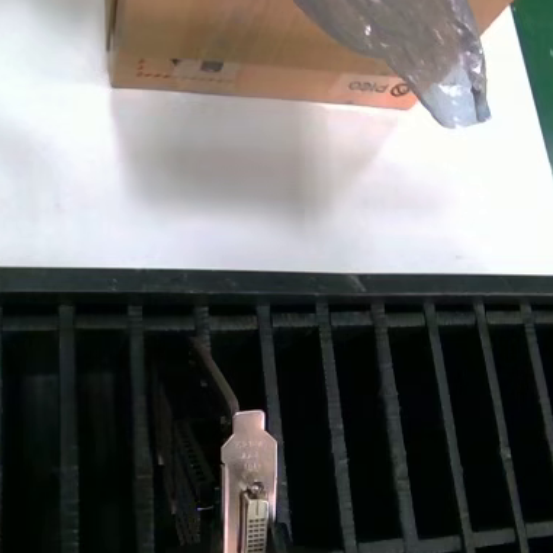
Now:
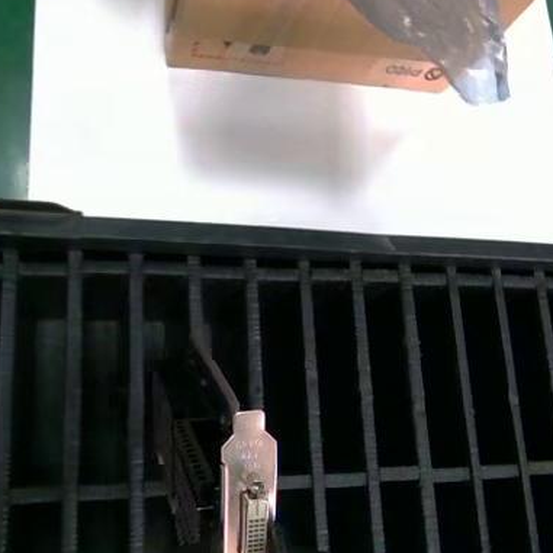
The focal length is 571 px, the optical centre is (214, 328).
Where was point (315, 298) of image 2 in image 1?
[277, 348]
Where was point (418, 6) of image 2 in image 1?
[380, 14]
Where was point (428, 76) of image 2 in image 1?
[395, 92]
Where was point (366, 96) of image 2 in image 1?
[329, 115]
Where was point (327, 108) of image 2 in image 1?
[287, 129]
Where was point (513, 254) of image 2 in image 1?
[496, 289]
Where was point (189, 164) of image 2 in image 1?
[137, 194]
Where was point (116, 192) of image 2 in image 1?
[56, 228]
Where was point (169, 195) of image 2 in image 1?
[115, 229]
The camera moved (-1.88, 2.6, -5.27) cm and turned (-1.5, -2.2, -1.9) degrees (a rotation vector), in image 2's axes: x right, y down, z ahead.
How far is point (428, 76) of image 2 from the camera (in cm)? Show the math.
Match in image 1: (395, 92)
Lens distortion: small
Corrected for the turn = (395, 92) rotated by (1.5, 2.2, 1.9) degrees = (430, 78)
Shift in x = 430 - 428 = 2 px, too small to triangulate
Estimated depth: about 58.6 cm
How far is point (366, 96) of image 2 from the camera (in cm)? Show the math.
Match in image 1: (329, 115)
Lens distortion: small
Corrected for the turn = (329, 115) rotated by (1.5, 2.2, 1.9) degrees = (361, 100)
Shift in x = 361 - 366 = -5 px, too small to triangulate
Estimated depth: about 59.4 cm
